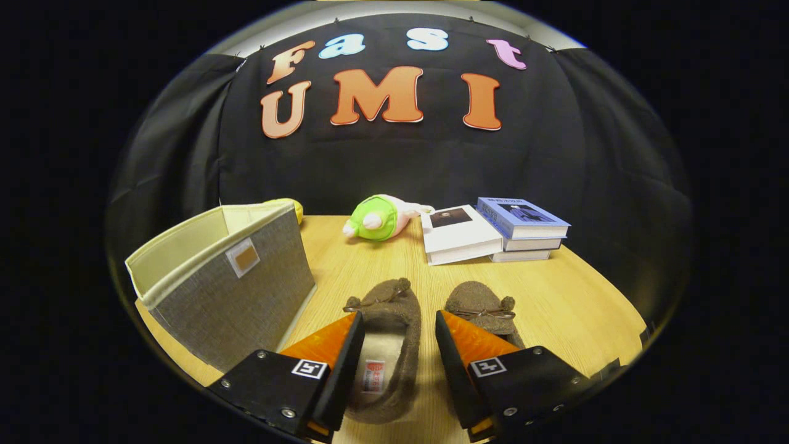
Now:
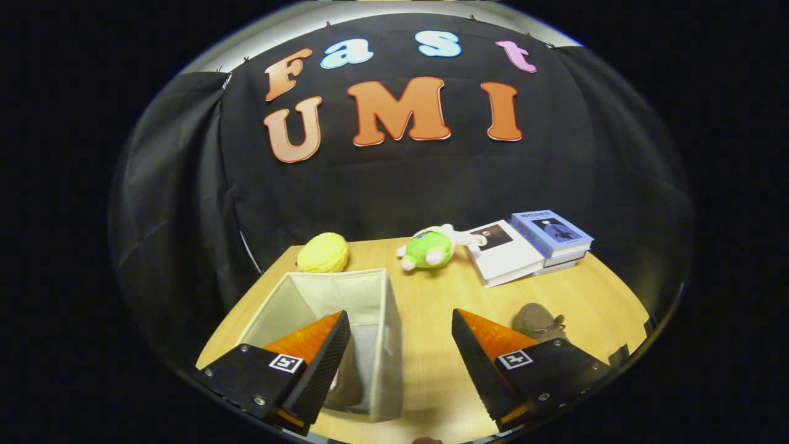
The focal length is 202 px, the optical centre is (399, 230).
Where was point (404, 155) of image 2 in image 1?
[376, 135]
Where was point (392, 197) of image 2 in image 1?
[360, 175]
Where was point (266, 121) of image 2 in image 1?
[262, 101]
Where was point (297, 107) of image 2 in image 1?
[289, 89]
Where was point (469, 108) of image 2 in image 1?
[446, 96]
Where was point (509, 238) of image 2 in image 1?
[468, 218]
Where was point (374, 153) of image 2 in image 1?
[349, 132]
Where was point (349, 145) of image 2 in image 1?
[326, 124]
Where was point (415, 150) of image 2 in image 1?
[387, 131]
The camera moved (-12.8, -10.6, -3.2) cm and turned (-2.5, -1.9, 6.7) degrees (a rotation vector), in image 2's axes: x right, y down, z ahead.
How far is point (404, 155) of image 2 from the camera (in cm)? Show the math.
In image 1: (376, 135)
Lens distortion: too large to triangulate
Estimated depth ~ 68.5 cm
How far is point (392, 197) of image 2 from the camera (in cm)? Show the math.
In image 1: (360, 175)
Lens distortion: too large to triangulate
Estimated depth ~ 75.9 cm
